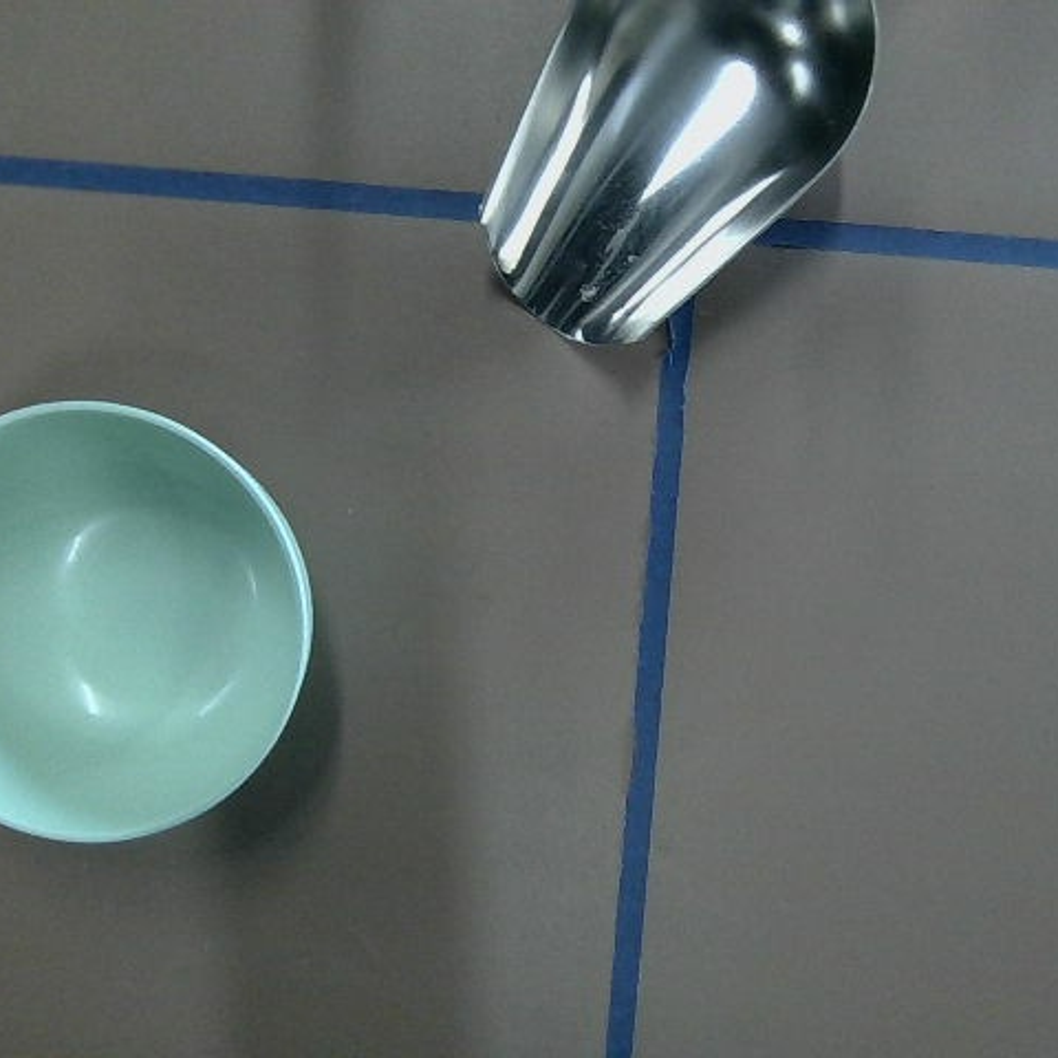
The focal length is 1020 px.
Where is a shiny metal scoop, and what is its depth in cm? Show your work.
Position in the image: (679, 155)
Edge pixels: (534, 84), (794, 204)
Apparent span = sqrt((794 - 534)**2 + (204 - 84)**2) = 286 px
Actual span ~ 9.5 cm
Depth = focal length * actual span / apparent span = 1020 * 9.5 / 286 = 33.9 cm
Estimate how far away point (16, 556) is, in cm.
36.1
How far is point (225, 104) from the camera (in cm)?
36.2
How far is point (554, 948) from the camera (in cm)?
38.1
